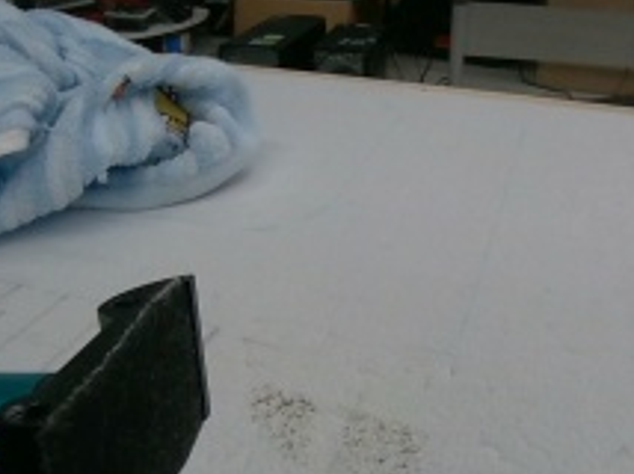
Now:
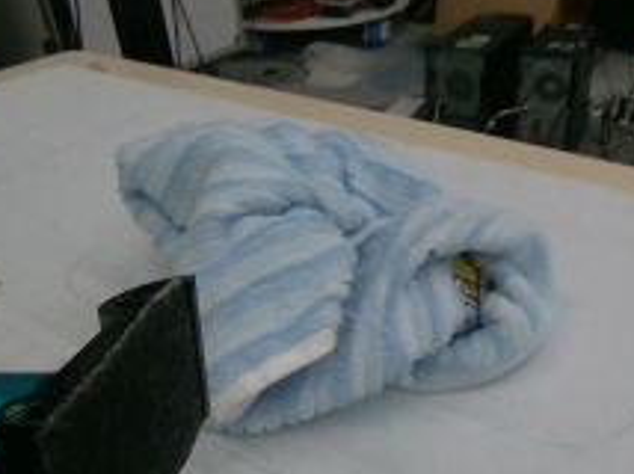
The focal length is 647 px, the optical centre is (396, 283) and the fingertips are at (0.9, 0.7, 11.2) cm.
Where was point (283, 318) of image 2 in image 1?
out of view
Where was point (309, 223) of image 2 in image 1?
[0, 54]
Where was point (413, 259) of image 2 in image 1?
[108, 82]
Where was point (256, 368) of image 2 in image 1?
out of view
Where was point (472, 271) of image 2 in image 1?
[179, 111]
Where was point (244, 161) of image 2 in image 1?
out of view
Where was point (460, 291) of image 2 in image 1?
[165, 122]
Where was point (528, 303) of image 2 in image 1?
[226, 125]
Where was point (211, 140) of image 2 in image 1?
out of view
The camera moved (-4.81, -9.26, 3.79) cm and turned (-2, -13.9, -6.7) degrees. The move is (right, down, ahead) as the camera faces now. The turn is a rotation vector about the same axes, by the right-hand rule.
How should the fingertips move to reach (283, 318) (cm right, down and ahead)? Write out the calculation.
Same point in image 1: out of view, so can't triangulate
Depth by eye ~ 21.8 cm
Right of the camera = (x - centre x) * depth / focal length = (283 - 396) * 21.8 / 647 = -3.8 cm
Down from the camera = (y - centre y) * depth / focal length = (318 - 283) * 21.8 / 647 = 1.2 cm
Offset = (right, down, depth) - fingertips = (-3.8, 1.2, 21.8) - (0.9, 0.7, 11.2) = (-4.7, 0.5, 10.6) cm
Would closing now pinch that exact spot? no
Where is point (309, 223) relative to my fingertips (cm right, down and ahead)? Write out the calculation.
Same point in image 1: (0, 54)
Lens distortion: small
With the camera's turn undone = (0, 54) rotated by (2, 13.9, 6.7) degrees = (214, 21)
Parallax in y = 21 - 223 = -202 px
Pixels from centre = 21 - 283 = -262 px
Depth = (focal length * move down - pixels from centre * move ahead) / parallax = (647 * (-9.26) - (-262) * 3.79) / (-202) = (-5991.22 - (-992.98)) / (-202) = -4998.24 / (-202) = 24.7 cm
Right of the camera = (x - centre x) * depth / focal length = (309 - 396) * 24.7 / 647 = -3.3 cm
Down from the camera = (y - centre y) * depth / focal length = (223 - 283) * 24.7 / 647 = -2.3 cm
Offset = (right, down, depth) - fingertips = (-3.3, -2.3, 24.7) - (0.9, 0.7, 11.2) = (-4.2, -3.0, 13.5) cm
Would closing now pinch that exact spot? no
